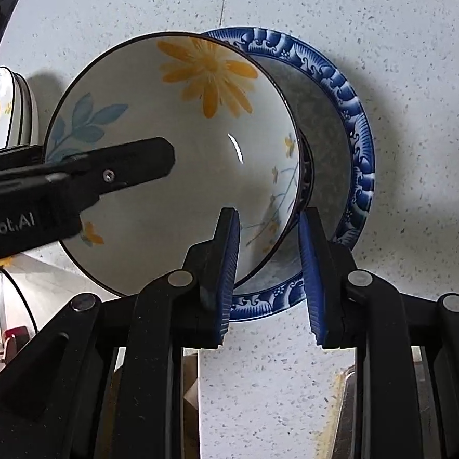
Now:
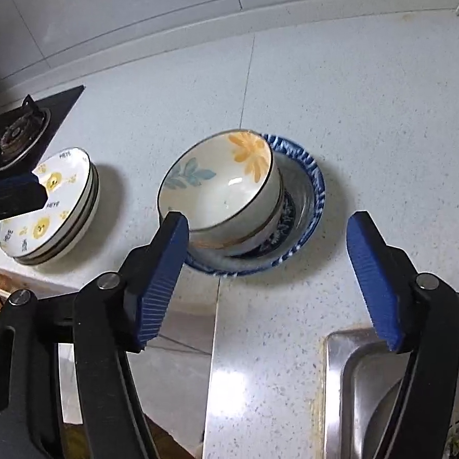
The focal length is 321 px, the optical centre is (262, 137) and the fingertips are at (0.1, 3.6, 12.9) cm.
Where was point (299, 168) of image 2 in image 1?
[318, 91]
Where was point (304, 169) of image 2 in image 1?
[327, 91]
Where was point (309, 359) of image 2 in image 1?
[320, 392]
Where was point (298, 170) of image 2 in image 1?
[318, 94]
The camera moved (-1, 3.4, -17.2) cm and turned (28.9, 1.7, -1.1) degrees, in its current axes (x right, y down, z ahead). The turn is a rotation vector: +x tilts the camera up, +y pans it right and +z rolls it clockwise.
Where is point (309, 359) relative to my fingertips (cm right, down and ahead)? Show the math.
Same point in image 1: (320, 392)
Lens distortion: too large to triangulate
Depth by eye ~ 23.5 cm
Right of the camera ~ 4.2 cm
Down from the camera ~ 20.0 cm
From the fingertips = (right, down, depth) - fingertips = (4.2, 20.0, 23.5) - (0.1, 3.6, 12.9) = (4.1, 16.4, 10.6) cm
Between the fingers? no
